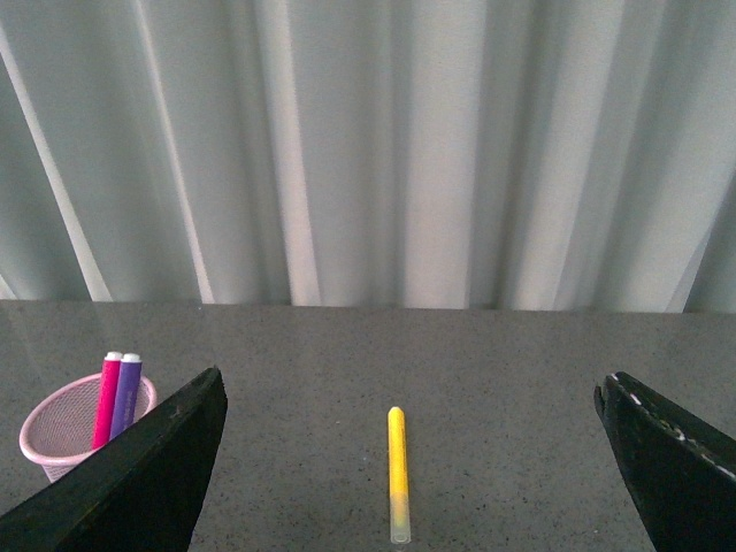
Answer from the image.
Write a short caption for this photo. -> Markers on a dark tabletop
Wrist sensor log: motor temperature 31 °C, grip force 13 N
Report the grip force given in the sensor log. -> 13 N
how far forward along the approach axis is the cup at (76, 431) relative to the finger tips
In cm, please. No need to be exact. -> 18
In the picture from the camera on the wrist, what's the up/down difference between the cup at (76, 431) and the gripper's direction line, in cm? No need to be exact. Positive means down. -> 22
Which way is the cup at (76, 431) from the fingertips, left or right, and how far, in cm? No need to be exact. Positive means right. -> -24
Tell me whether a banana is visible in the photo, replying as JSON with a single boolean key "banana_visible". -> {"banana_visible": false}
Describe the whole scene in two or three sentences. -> A dark gray surface stands in front of a pale gray curtain. A yellow marker lies near the middle, and a pink mesh container on the left holds a pink and a purple marker. Two black gripper fingers reach in from the lower left and lower right.
